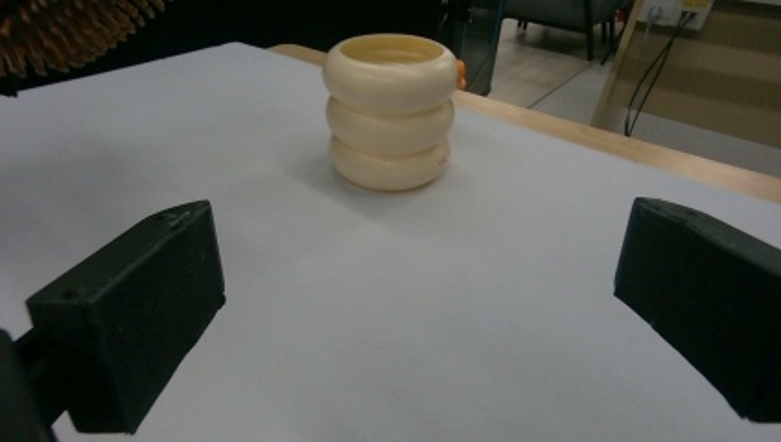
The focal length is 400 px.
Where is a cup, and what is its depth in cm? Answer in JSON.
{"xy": [393, 111], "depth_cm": 28.1}
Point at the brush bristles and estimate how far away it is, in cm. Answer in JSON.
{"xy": [63, 26], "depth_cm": 20.9}
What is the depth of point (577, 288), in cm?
25.0
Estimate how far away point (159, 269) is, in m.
0.07
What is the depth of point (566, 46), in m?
3.38
